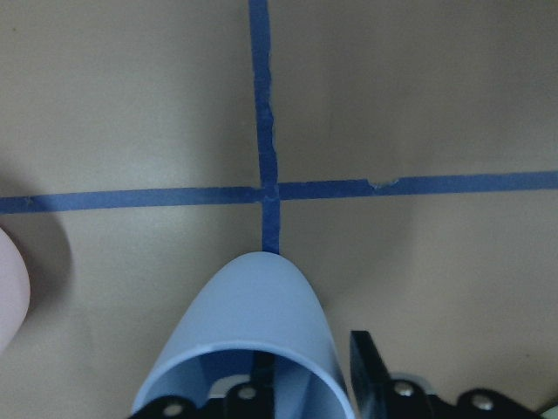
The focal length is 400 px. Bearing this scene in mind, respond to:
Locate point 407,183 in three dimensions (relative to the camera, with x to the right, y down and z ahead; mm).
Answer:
(76, -15, 245)

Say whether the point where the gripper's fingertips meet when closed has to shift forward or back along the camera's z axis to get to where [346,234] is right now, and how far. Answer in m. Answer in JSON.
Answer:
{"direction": "forward", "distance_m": 0.094}

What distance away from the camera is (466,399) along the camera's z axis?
0.124 meters

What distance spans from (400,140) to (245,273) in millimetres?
120

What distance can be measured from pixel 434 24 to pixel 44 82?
227 millimetres

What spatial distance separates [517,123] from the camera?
0.235m

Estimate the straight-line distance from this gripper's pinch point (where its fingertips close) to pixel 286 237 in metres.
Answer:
0.104

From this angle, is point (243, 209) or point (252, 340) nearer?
point (252, 340)

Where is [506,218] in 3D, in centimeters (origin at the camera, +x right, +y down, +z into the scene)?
(13.8, 0.6, 24.9)

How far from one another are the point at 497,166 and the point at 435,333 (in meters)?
0.117

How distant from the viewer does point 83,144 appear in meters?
0.246

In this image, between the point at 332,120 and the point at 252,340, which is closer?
the point at 252,340

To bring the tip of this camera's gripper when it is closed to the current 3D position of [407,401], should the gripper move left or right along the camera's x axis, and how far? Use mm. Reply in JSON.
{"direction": "right", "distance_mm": 26}

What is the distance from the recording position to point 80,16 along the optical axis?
22.8 centimetres

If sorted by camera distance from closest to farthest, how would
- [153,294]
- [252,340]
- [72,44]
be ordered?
[252,340]
[72,44]
[153,294]

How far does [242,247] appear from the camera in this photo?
0.259 metres

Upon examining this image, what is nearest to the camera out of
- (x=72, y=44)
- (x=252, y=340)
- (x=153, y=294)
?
(x=252, y=340)

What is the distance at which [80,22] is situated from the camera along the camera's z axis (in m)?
0.228

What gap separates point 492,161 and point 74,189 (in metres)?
0.256

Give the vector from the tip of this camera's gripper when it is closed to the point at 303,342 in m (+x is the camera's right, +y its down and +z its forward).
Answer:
(-0.004, -0.006, -0.001)

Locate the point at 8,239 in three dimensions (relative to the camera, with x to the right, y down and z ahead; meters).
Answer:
(-0.178, 0.020, 0.260)

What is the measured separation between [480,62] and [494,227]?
3.91 inches

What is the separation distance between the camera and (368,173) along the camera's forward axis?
244mm

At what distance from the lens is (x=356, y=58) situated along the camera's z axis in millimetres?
228

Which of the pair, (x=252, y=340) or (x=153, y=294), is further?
(x=153, y=294)

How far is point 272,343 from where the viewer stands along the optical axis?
150 mm

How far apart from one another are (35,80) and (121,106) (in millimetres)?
53
